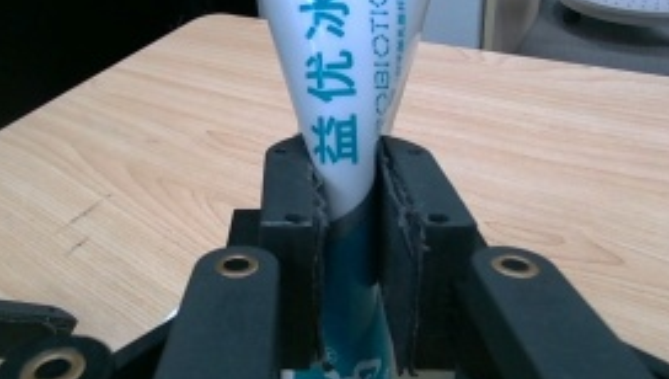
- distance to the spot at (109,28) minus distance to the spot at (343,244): 1350 mm
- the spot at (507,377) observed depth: 61 mm
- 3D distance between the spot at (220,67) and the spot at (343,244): 381 mm
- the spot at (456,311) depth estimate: 79 mm
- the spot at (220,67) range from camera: 442 mm
